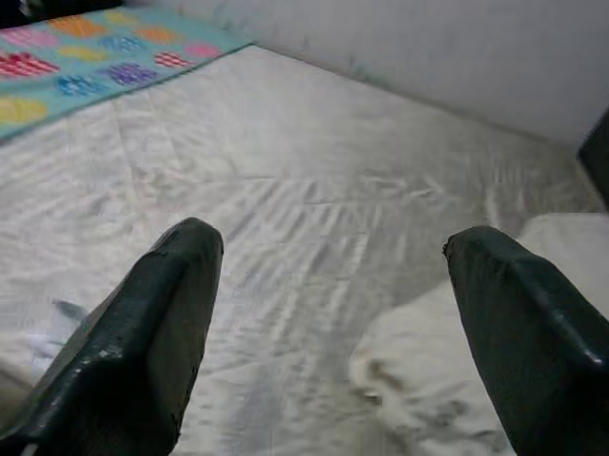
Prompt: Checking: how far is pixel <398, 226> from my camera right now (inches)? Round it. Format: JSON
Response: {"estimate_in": 31}

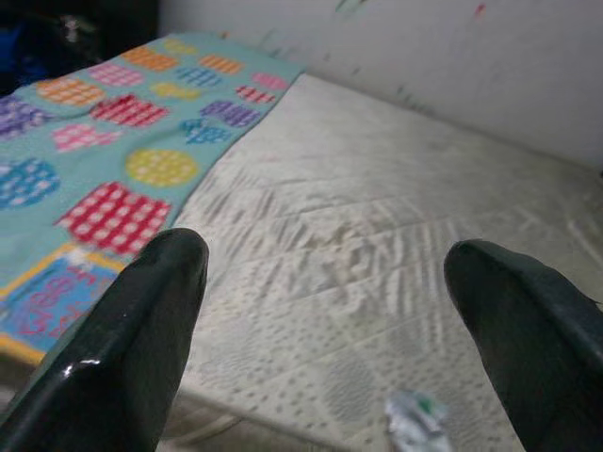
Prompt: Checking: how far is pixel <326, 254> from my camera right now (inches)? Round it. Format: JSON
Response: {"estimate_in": 27}

